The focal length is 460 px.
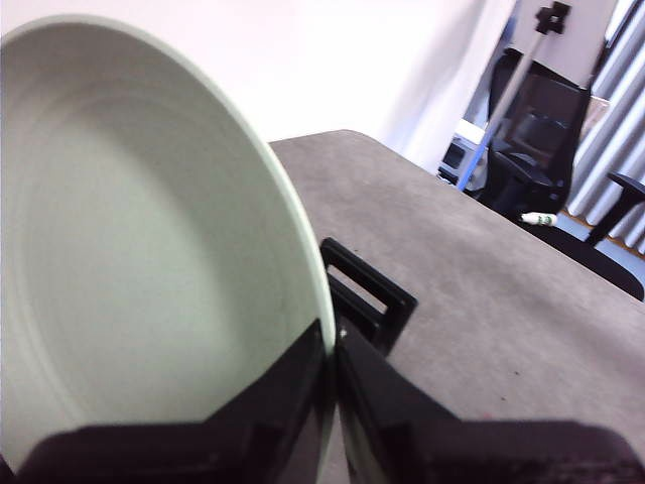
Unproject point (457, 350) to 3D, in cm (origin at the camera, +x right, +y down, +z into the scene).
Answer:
(14.7, 12.5, 53.2)

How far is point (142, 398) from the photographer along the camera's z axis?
0.587ft

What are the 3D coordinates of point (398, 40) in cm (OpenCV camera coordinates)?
(14.9, -44.0, 100.1)

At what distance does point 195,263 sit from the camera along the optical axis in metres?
0.167

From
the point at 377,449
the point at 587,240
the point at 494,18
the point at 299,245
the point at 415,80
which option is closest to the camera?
the point at 377,449

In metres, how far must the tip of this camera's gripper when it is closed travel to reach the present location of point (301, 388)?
0.042

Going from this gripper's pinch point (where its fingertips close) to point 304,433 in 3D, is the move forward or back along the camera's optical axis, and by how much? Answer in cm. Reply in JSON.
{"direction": "back", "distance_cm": 3.8}

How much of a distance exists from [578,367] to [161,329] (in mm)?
561

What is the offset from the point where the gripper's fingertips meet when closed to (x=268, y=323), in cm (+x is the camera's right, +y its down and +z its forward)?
(-2.1, 0.1, 2.4)

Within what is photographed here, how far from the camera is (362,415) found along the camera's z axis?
0.086 m

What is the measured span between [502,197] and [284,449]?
146.9 cm

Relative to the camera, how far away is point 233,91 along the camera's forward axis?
0.713 metres

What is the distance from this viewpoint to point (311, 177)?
773mm

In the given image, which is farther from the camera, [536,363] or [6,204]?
[536,363]

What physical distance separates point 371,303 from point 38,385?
37.3 centimetres

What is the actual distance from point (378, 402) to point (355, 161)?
814 millimetres

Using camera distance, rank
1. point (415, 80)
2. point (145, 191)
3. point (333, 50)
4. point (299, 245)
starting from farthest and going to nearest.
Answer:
point (415, 80)
point (333, 50)
point (145, 191)
point (299, 245)

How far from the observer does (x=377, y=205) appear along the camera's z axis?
2.502 ft

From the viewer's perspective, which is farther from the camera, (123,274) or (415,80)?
(415,80)

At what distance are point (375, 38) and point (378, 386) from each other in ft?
3.118

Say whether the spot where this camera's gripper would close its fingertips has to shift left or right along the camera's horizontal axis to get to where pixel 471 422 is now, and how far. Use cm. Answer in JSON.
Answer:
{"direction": "right", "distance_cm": 1.8}

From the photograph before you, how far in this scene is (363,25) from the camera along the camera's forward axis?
0.878 m

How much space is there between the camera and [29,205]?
0.176 meters

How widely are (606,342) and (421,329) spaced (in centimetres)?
29.2

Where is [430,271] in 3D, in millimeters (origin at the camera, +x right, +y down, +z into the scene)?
(144, 42, 651)

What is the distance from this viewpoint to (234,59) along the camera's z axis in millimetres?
682

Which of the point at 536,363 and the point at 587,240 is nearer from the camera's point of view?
the point at 536,363
